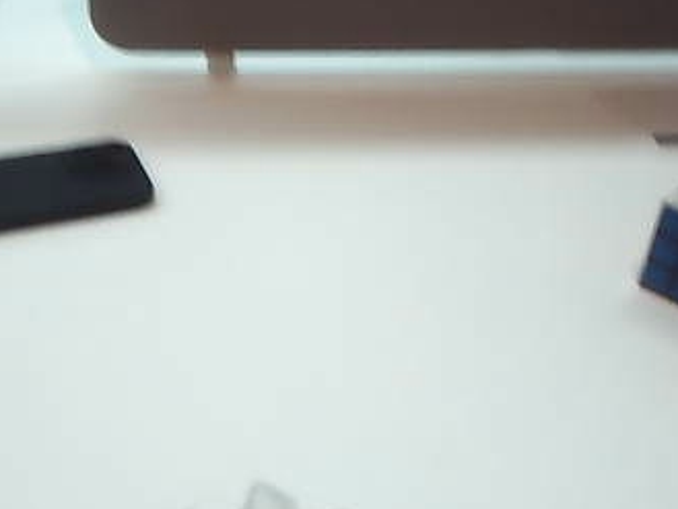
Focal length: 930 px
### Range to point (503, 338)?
roughly 50 centimetres

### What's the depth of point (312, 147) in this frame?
roughly 66 centimetres

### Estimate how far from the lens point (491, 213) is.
roughly 60 centimetres

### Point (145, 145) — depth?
roughly 65 centimetres

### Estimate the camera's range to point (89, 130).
roughly 66 centimetres

